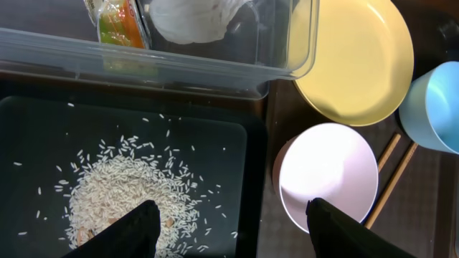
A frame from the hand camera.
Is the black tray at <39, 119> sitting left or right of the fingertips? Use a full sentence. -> In the photo, the black tray at <39, 119> is found to the left of the gripper.
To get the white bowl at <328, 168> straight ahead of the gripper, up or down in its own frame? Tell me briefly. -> Go down.
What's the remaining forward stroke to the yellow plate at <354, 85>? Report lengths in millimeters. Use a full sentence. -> Projected onto the approach axis, the distance from the fingertips to the yellow plate at <354, 85> comes to 232 mm.
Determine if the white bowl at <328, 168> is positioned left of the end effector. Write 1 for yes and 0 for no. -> 0
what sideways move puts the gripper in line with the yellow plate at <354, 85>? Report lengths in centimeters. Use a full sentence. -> With respect to the gripper tips, the lateral displacement of the yellow plate at <354, 85> is 16.4 cm right.
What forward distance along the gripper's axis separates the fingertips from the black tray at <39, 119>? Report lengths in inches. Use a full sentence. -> Ignoring sideways offset, the black tray at <39, 119> is ahead of the fingertips along the approach axis by 5.2 in.
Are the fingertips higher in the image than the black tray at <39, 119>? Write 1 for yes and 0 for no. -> 0.
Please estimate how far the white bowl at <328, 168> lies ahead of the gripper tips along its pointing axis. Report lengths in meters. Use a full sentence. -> The approach-axis offset between the TCP and the white bowl at <328, 168> is 0.168 m.
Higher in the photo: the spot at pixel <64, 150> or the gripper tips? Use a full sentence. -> The spot at pixel <64, 150> is higher in the photo.
